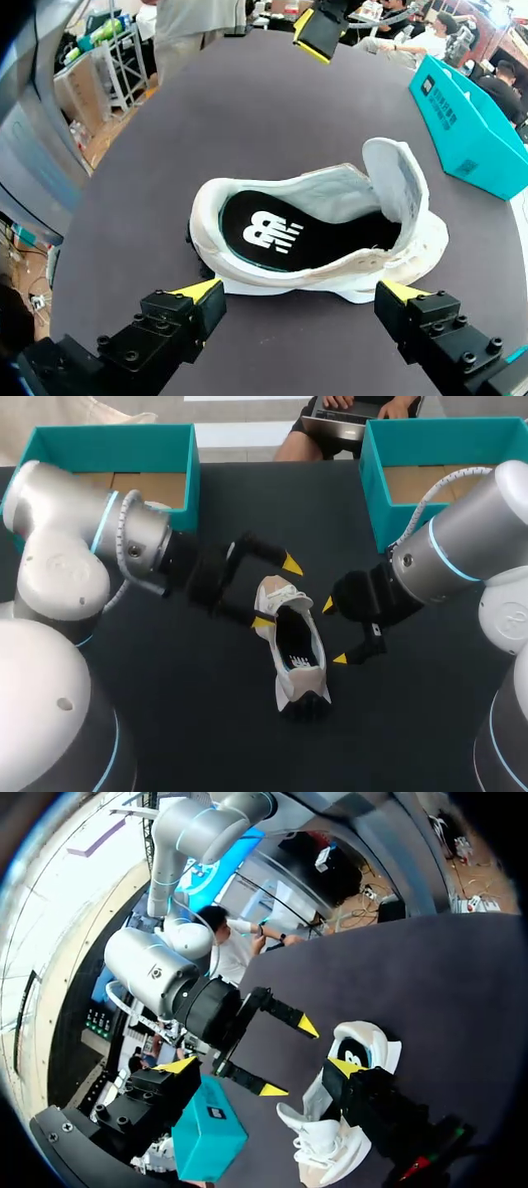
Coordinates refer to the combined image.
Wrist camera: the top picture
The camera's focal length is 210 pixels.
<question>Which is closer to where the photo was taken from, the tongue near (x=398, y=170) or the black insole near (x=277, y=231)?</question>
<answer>the tongue</answer>
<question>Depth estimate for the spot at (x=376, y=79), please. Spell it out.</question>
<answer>forty-seven centimetres</answer>
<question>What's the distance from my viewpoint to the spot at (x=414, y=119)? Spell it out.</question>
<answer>thirty-eight centimetres</answer>
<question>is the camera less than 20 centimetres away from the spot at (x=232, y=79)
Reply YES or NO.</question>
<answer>NO</answer>
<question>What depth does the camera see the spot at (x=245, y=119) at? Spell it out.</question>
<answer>thirty-four centimetres</answer>
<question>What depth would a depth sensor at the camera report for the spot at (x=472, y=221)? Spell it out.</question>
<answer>twenty-five centimetres</answer>
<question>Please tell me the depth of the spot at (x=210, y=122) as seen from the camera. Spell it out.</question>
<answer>thirty-four centimetres</answer>
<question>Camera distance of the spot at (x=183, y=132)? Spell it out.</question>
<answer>thirty-two centimetres</answer>
